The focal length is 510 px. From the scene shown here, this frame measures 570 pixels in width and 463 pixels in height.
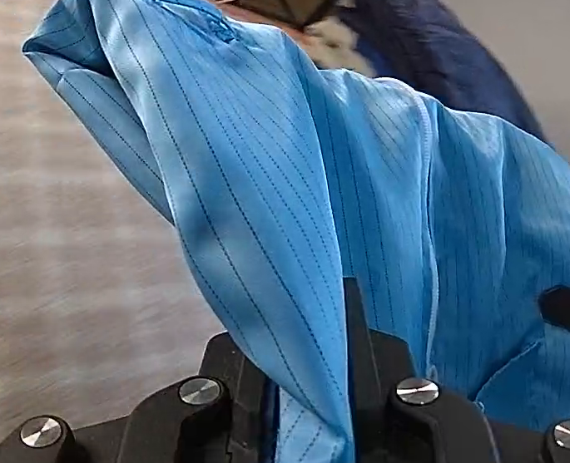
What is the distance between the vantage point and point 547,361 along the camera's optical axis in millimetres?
218

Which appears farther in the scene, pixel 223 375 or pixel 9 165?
pixel 9 165

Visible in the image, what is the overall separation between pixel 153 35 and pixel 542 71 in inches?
51.07

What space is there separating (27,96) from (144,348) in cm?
18.3

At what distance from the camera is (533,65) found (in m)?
1.158

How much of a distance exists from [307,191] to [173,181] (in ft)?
0.096

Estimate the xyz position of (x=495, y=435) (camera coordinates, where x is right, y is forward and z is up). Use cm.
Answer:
(3.4, 7.6, -3.5)

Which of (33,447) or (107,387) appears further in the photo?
(107,387)

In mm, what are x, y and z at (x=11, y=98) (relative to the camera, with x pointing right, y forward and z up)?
(-183, 296, 82)

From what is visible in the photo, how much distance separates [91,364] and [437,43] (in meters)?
0.412

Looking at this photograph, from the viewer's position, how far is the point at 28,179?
0.279m

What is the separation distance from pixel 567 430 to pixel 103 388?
23.2 centimetres

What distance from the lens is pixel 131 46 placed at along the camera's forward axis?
99 millimetres

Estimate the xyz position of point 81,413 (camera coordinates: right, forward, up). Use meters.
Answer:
(-0.103, 0.234, -0.095)

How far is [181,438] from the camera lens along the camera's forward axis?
73 millimetres

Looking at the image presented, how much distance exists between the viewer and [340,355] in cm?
8.8

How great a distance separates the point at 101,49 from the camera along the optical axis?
0.109 m

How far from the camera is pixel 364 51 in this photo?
1.608 feet

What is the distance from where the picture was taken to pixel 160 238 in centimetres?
32.0

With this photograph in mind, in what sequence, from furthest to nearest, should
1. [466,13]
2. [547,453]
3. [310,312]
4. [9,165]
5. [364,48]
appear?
[466,13] > [364,48] > [9,165] > [310,312] > [547,453]

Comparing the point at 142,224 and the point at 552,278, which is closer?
the point at 552,278

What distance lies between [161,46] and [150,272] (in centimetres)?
21.9

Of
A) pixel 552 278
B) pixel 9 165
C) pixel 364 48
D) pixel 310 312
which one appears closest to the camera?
pixel 310 312
